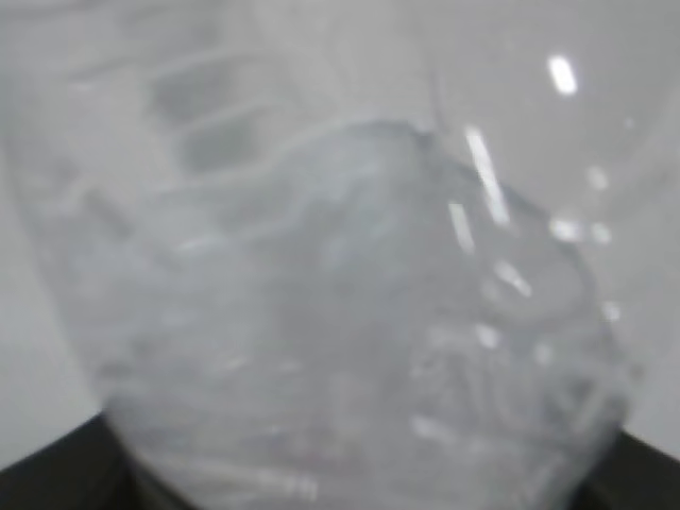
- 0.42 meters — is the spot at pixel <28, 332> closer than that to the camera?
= Yes
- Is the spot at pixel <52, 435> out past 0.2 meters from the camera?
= Yes
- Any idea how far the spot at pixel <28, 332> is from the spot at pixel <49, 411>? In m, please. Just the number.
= 0.051
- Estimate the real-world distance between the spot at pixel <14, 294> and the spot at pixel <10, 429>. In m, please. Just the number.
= 0.077
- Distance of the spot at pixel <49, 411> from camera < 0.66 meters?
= Yes
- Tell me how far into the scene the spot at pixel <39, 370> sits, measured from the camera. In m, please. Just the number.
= 0.320
